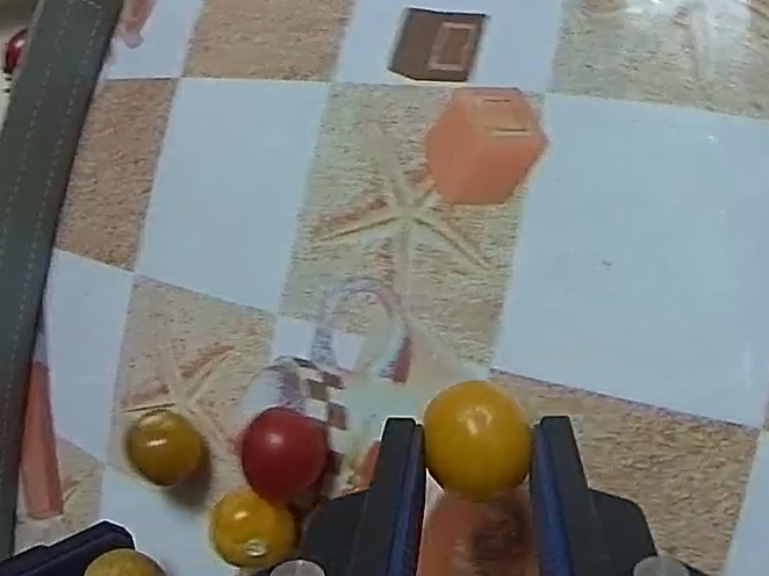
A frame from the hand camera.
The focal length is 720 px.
Say the depth of the red cherry tomato located at (280, 446). Answer in m.
Answer: 0.165 m
Find the true width of the red cherry tomato located at (280, 446). Answer in m.
Answer: 0.022 m
